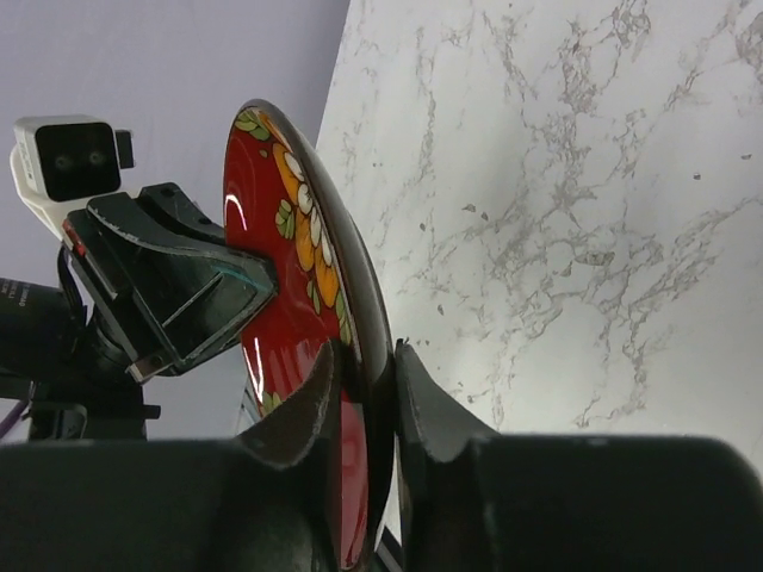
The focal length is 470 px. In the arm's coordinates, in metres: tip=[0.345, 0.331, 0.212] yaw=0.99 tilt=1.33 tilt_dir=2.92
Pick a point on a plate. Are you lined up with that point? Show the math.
Plate: at (298, 238)
Spot straight below the gripper: (661, 377)
Gap right in the image ≈ -0.022 m
Gap up in the image ≈ 0.042 m
Image right, in the arm's axes = (cos(yaw), sin(yaw)) = (cos(0.99), sin(0.99)) = (0.549, 0.836)
Image up, in the arm's axes = (-sin(yaw), cos(yaw)) = (-0.836, 0.549)
Move = gap right × image right + gap up × image up = -0.022 × (0.549, 0.836) + 0.042 × (-0.836, 0.549) = (-0.047, 0.005) m
New position = tip + move = (0.345, 0.331) + (-0.047, 0.005) = (0.298, 0.336) m
Length of the move = √((-0.047)² + 0.005²) = 0.047 m
Lined up (within 0.02 m)? 0.047 ≥ 0.02, so no
